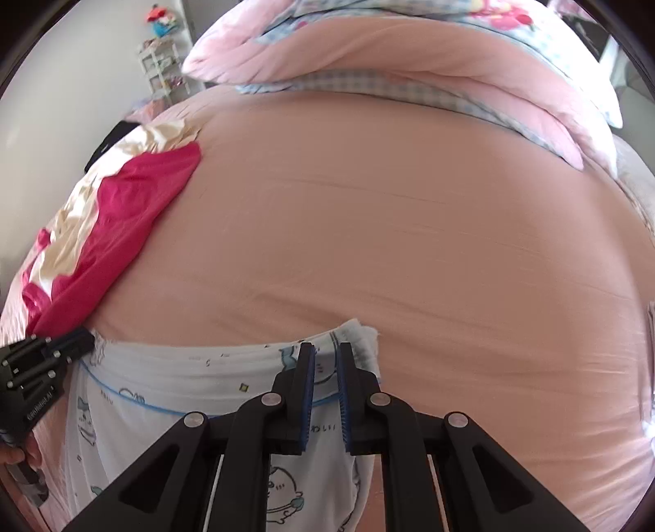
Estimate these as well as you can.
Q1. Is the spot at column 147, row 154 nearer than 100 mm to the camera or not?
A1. no

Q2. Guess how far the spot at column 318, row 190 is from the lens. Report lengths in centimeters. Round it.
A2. roughly 22 cm

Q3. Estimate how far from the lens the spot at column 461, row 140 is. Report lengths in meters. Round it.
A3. roughly 0.27 m

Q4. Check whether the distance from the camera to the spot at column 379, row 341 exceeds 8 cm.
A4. yes

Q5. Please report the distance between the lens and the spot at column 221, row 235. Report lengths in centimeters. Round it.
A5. roughly 21 cm

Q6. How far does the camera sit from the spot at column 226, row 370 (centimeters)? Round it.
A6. roughly 13 cm

